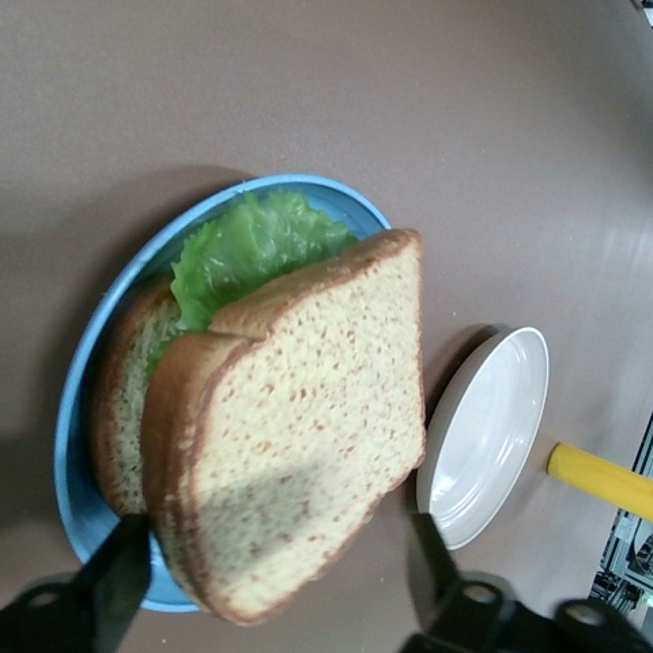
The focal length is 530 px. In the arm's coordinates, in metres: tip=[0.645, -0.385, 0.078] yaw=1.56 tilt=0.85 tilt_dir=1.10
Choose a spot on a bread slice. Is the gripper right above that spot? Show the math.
Bread slice: at (283, 418)
Going straight down, the gripper lands at: (268, 522)
Gap right in the image ≈ 0.010 m
Gap up in the image ≈ 0.034 m
Image right, in the arm's axes = (cos(yaw), sin(yaw)) = (cos(1.56), sin(1.56)) = (0.011, 1.000)
Image up, in the arm's axes = (-sin(yaw), cos(yaw)) = (-1.000, 0.011)
Move = gap right · image right + gap up · image up = 0.010 · (0.011, 1.000) + 0.034 · (-1.000, 0.011) = (-0.034, 0.010) m
Goal = tip + move = (0.645, -0.385) + (-0.034, 0.010) = (0.611, -0.375) m
Distance to move = √((-0.034)² + 0.010²) = 0.035 m
Lined up (within 0.02 m)? 0.035 ≥ 0.02, so no
